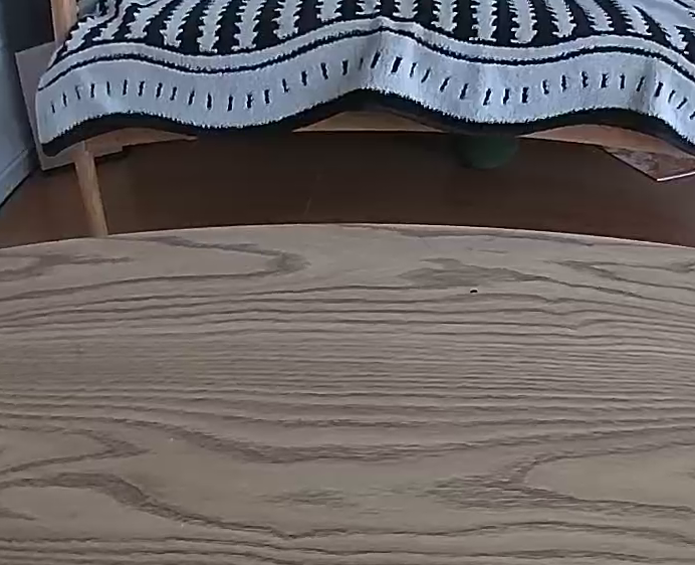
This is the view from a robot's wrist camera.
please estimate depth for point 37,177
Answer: 1.692 metres or so.
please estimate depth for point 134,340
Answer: 0.335 metres or so.
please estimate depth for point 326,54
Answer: 0.934 metres or so.
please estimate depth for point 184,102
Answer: 0.996 metres or so.
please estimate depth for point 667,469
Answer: 0.240 metres or so.
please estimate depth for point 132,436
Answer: 0.278 metres or so.
